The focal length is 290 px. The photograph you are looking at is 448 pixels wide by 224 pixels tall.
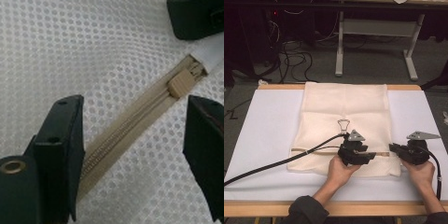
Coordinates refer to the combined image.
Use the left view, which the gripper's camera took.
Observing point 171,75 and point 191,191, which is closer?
point 191,191

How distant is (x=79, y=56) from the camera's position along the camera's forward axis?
171mm

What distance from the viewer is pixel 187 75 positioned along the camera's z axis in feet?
0.550

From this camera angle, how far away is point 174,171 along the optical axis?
136 millimetres

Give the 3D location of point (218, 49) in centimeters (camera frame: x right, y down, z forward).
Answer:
(6.4, -3.8, 17.5)

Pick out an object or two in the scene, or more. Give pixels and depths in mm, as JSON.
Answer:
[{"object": "tan zipper", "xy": [137, 119], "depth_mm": 154}]

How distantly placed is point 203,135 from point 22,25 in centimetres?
13.0

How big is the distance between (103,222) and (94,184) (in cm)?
2.1

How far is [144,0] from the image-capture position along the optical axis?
0.172 m

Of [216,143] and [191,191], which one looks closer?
[216,143]

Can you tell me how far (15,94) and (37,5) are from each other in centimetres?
5.8

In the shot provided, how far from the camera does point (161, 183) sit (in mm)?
132

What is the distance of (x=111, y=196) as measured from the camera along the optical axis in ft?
0.440

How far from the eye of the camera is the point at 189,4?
0.510ft

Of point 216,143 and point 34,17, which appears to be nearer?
point 216,143

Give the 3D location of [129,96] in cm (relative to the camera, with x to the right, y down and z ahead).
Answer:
(1.0, -0.8, 15.8)

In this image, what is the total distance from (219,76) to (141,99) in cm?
5.1

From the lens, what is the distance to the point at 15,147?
136 millimetres
